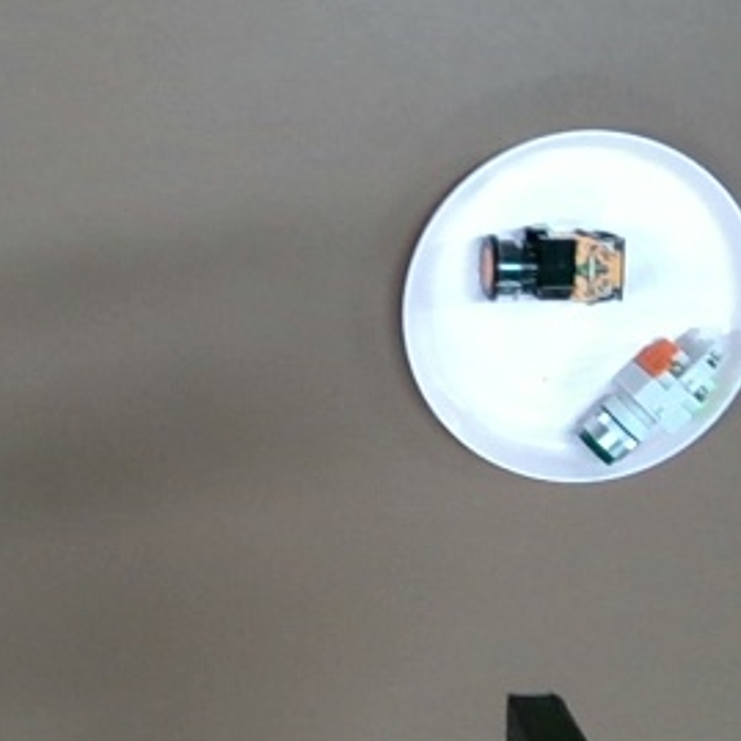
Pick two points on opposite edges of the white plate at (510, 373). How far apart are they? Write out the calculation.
Physical size ≈ 18.3 cm
Edges: (583, 133), (583, 480)
Size in the image = 480 − 133 = 347 px
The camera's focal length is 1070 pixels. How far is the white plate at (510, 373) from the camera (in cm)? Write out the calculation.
Distance = focal length × physical size / size in the image = 1070 × 18.3 / 347 = 56.4 cm
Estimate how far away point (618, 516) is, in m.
0.591
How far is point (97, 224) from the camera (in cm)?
56.7
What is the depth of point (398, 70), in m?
0.545
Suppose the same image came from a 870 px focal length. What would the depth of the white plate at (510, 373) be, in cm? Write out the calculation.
Distance = focal length × physical size / size in the image = 870 × 18.3 / 347 = 45.9 cm
